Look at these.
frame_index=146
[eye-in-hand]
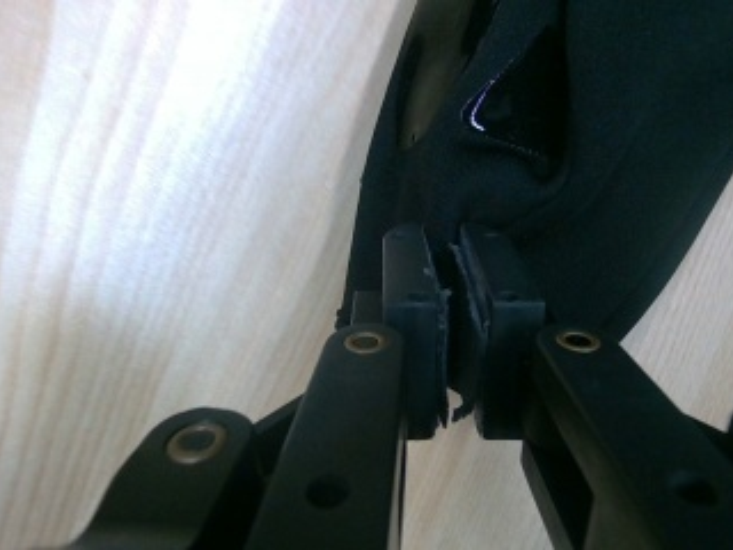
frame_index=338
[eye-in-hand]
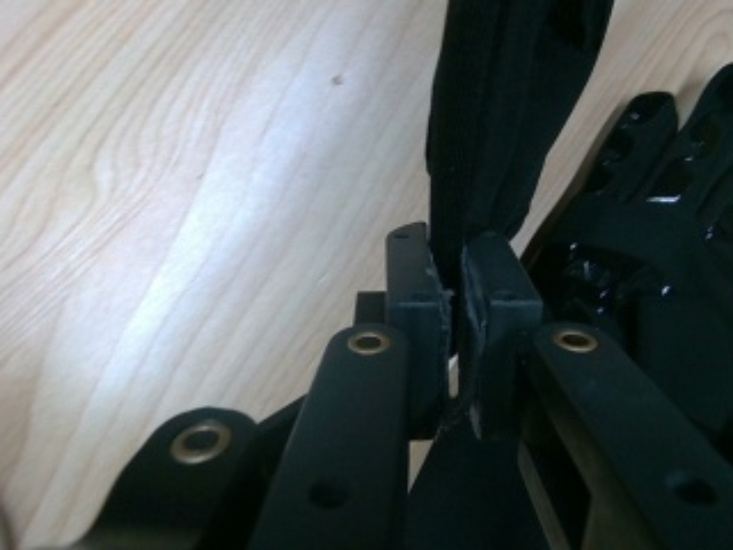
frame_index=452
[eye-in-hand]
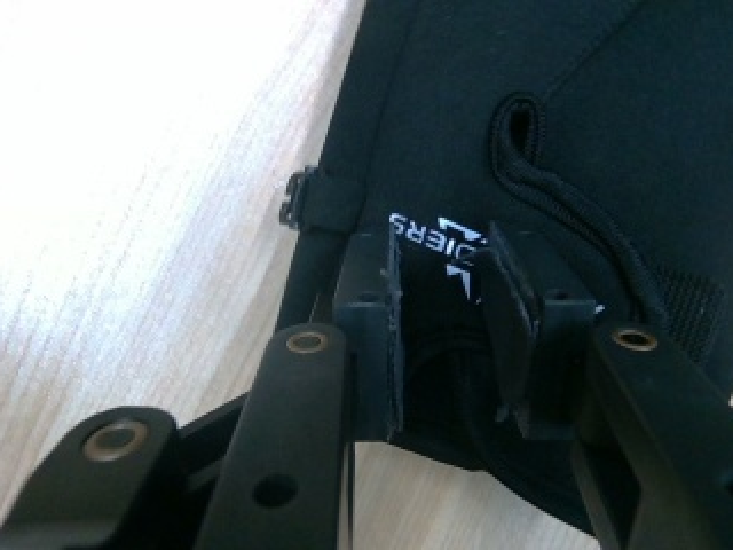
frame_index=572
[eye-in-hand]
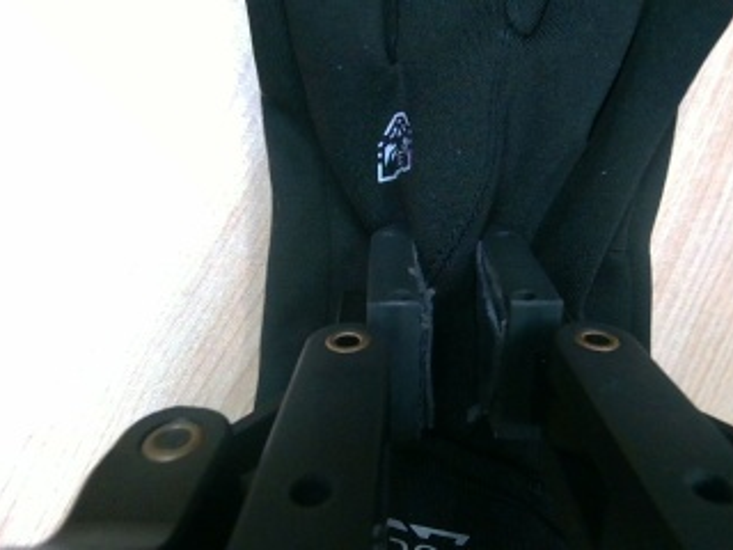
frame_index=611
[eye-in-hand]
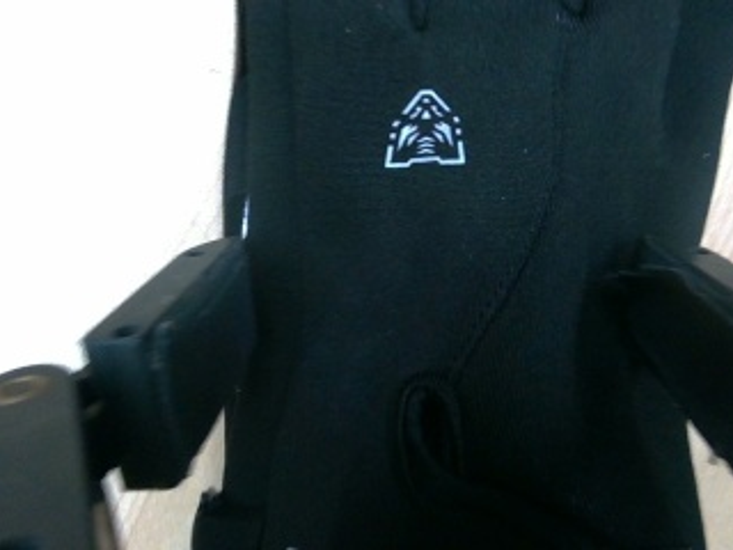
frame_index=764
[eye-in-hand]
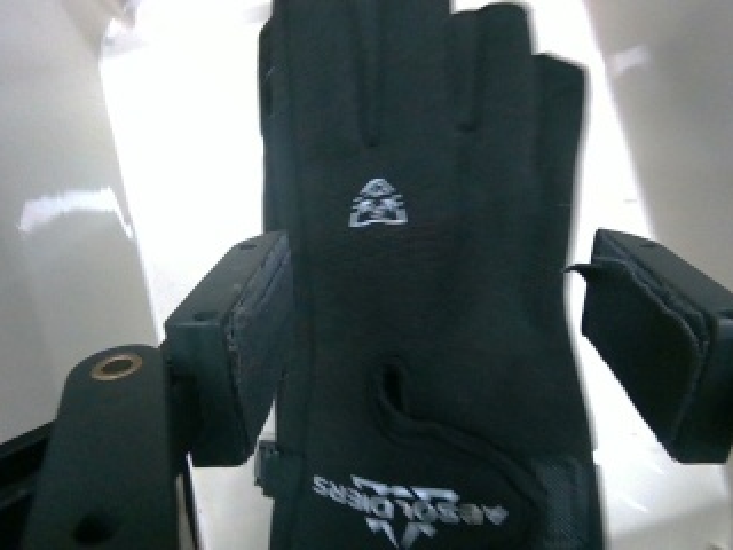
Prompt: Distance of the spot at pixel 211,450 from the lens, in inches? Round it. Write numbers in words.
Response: three inches

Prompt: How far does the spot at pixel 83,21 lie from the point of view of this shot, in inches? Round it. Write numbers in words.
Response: seven inches

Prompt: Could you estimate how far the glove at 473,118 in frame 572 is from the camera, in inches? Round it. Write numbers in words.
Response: four inches

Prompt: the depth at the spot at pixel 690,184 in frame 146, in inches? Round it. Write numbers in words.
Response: five inches

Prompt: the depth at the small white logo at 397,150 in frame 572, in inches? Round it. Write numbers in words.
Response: four inches

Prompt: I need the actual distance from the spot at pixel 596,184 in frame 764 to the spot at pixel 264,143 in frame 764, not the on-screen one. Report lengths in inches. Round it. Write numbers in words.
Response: five inches

